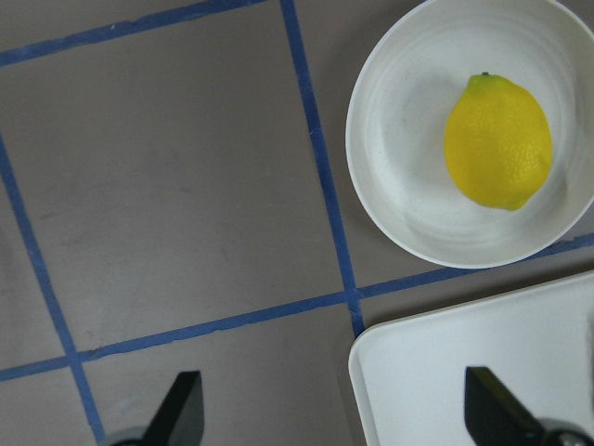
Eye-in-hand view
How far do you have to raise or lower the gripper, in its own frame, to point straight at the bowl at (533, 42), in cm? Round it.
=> up: 18
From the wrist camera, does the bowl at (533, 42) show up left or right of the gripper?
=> right
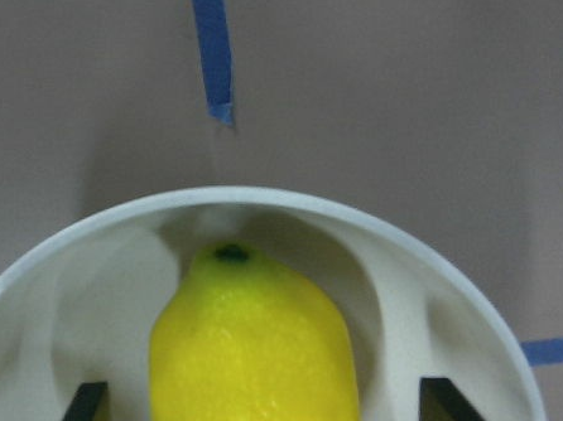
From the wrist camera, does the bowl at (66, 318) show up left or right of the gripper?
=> left
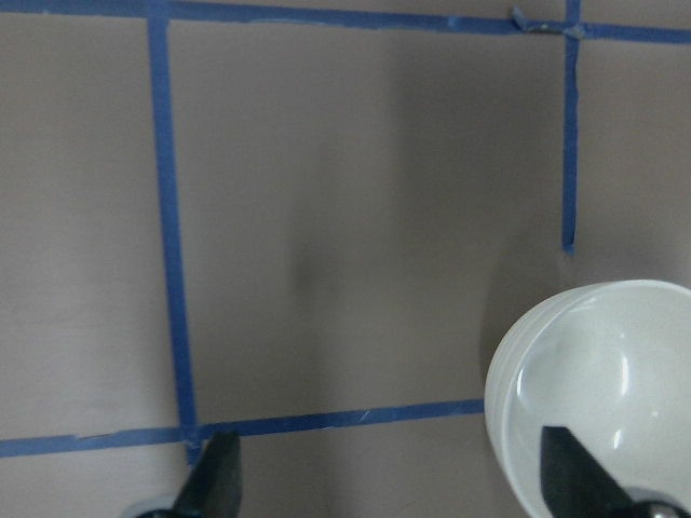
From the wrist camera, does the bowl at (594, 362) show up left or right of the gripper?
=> right
